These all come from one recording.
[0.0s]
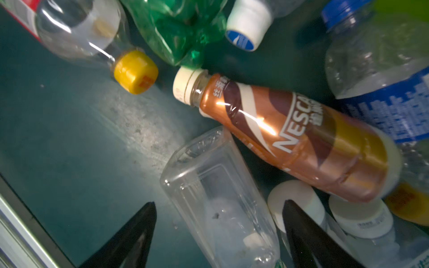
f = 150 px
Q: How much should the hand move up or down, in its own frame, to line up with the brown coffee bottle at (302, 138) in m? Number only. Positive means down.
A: -0.034
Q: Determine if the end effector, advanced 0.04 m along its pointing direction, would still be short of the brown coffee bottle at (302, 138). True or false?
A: false
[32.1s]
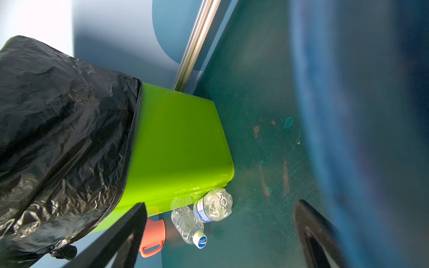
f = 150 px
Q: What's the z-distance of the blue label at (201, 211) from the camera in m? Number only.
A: 0.342
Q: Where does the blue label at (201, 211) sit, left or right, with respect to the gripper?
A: left
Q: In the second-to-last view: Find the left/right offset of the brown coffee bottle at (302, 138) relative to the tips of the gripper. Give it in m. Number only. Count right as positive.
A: 0.060
